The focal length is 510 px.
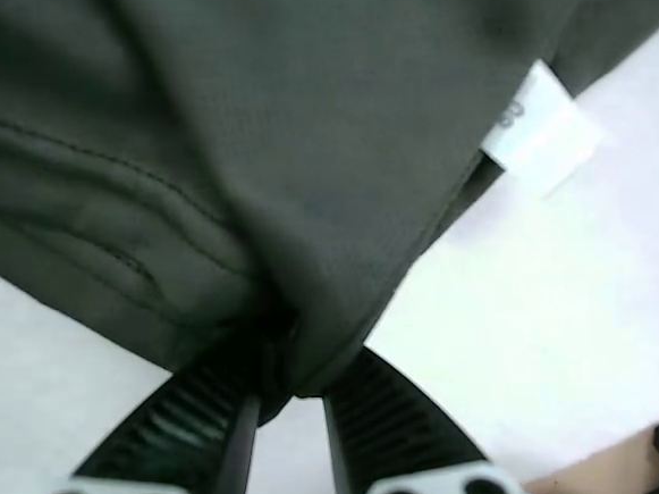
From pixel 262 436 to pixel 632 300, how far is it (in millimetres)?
100

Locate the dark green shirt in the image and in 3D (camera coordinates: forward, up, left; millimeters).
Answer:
(298,153), at (106, 19, 6)

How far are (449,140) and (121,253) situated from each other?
0.076 meters

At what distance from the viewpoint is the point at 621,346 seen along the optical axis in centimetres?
13.1

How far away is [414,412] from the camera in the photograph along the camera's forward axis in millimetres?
94

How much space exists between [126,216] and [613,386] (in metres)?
0.129

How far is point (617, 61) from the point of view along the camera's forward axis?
0.335 ft

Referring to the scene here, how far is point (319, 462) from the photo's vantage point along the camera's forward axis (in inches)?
5.64

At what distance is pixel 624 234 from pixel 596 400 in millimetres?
47

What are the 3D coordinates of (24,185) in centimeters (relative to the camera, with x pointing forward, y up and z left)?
(10.8, 1.3, 6.5)

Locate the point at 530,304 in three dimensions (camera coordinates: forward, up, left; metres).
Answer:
(0.125, -0.014, -0.049)

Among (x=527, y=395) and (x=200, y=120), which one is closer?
(x=200, y=120)

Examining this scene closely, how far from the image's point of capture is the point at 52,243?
115mm

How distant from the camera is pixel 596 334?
129 millimetres

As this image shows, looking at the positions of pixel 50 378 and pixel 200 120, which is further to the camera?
pixel 50 378

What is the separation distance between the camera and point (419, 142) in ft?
0.347

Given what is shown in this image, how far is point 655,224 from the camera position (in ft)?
0.386

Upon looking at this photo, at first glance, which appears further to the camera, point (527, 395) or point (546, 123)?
point (527, 395)
